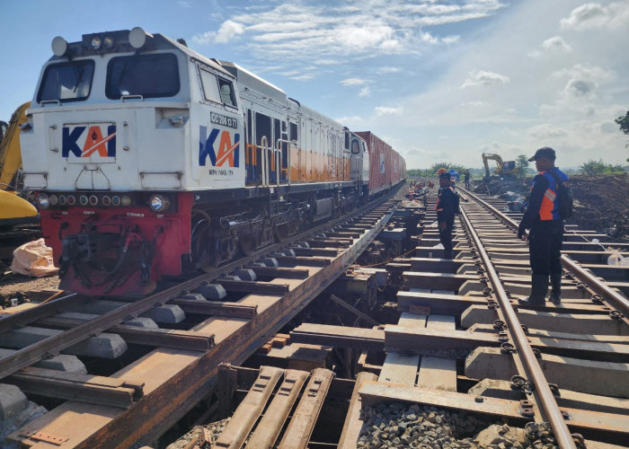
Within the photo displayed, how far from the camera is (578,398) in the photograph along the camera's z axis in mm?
3088

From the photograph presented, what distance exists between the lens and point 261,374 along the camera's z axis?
3760 mm

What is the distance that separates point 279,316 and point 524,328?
2824 millimetres

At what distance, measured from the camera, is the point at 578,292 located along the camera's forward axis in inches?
219

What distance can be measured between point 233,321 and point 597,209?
18.5 m

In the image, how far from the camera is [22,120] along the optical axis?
451 inches

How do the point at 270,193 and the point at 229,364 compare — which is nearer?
the point at 229,364

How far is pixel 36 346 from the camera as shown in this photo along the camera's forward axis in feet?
12.2

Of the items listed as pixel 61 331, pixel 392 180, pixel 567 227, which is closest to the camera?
pixel 61 331

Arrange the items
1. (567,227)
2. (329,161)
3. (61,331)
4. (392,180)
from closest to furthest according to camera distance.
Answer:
1. (61,331)
2. (567,227)
3. (329,161)
4. (392,180)

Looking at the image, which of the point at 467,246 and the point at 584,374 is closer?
the point at 584,374

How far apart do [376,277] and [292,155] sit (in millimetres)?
3449

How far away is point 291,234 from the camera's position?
34.9 feet

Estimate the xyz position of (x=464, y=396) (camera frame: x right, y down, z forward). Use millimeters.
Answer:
(1050, 1208, 2947)

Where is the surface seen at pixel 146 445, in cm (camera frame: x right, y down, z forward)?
(-124, 164, 311)

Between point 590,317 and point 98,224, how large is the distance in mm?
6076

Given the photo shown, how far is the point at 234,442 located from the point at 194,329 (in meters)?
1.79

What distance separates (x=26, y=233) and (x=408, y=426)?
1119 cm

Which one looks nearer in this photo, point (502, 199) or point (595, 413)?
point (595, 413)

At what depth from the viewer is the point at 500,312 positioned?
4676 mm

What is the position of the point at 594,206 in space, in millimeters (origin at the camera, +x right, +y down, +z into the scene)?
(13481, -887, 20219)

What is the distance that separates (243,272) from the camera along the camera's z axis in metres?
6.51

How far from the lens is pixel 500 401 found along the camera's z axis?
2863 millimetres
